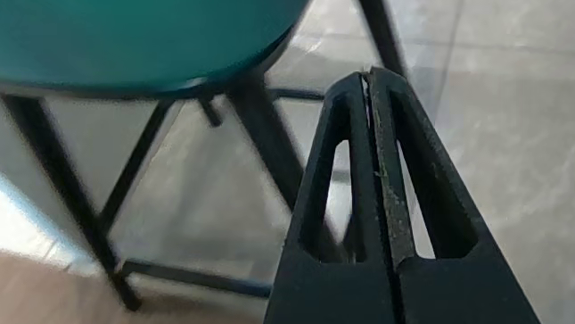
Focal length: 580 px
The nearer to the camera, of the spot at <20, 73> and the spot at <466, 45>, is the spot at <20, 73>.
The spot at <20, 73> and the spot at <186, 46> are 137 mm apart.
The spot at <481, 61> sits 1049 mm from the camera.
